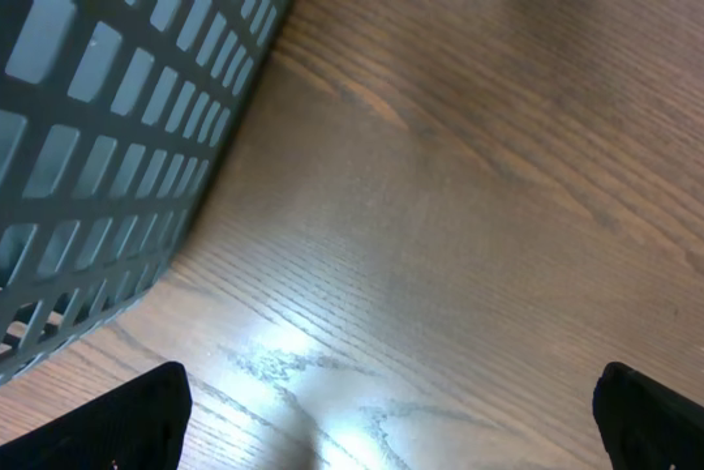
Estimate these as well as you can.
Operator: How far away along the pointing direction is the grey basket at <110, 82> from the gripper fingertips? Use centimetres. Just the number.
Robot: 8.8
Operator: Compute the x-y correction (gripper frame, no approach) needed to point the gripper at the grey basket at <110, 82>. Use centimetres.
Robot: 9.9 left / 5.5 up
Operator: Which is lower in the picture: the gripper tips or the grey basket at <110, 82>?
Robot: the gripper tips
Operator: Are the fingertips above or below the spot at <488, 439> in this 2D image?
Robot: above
